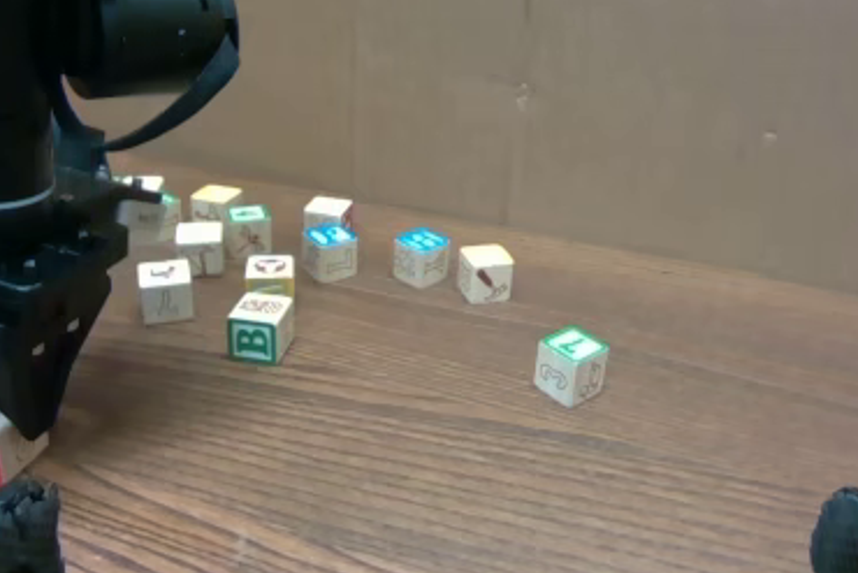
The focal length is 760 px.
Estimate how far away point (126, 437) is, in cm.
37.9
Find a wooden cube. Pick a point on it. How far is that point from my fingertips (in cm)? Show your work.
Where the fingertips would meet: at (453, 524), depth ~ 9.5 cm
Wooden cube: at (165, 277), depth ~ 47.2 cm
Ahead = object depth - fingertip depth = 47.2 - 9.5 = 37.7 cm
Right of the fingertips ~ -18.1 cm
Down from the fingertips ~ -1.6 cm
Total distance = sqrt(ahead**2 + right**2 + down**2) = sqrt(37.7**2 + (-18.1)**2 + (-1.6)**2) = 41.9 cm
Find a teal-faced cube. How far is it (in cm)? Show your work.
Pixel: (423, 247)
Edge pixels: (420, 228), (420, 286)
Apparent size = 286 - 228 = 58 px
Actual size ~ 4.2 cm
Distance from the camera = focal length * actual size / apparent size = 760 * 4.2 / 58 = 55.0 cm
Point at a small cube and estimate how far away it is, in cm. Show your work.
Pixel: (571, 353)
Edge pixels: (563, 401), (578, 328)
Apparent size = sqrt((578 - 563)**2 + (401 - 328)**2) = 75 px
Actual size ~ 4.2 cm
Distance from the camera = focal length * actual size / apparent size = 760 * 4.2 / 75 = 42.6 cm
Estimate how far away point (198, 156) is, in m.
0.754
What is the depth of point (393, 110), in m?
0.656
